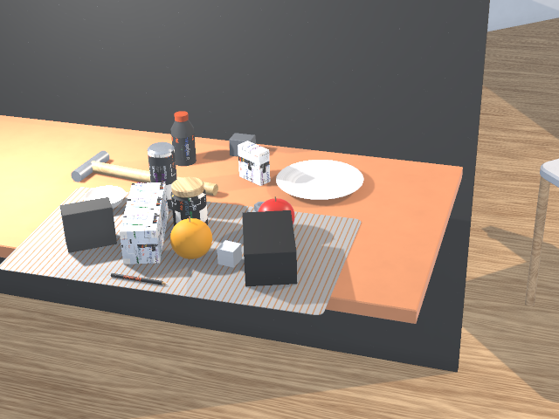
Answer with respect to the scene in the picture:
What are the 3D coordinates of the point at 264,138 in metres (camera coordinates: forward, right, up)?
(2.341, -0.039, 0.180)

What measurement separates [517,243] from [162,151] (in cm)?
164.3

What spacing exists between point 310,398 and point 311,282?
0.876 meters

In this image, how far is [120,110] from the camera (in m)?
2.433

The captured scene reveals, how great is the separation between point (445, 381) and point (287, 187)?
85.6cm

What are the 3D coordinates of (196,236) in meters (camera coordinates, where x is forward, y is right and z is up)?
(1.668, -0.149, -0.048)

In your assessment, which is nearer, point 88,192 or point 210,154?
point 88,192

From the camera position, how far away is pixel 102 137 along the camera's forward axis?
7.215 feet

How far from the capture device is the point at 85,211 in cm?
171.1

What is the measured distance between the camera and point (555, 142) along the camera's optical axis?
12.310 ft

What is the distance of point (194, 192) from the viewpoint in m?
1.747

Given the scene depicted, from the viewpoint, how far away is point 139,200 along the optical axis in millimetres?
1766

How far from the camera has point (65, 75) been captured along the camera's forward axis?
2.434 metres

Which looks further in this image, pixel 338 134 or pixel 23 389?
pixel 23 389

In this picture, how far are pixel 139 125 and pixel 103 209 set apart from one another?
29.64 inches

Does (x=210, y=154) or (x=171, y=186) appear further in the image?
(x=210, y=154)

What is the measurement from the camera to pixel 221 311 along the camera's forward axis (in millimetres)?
2655
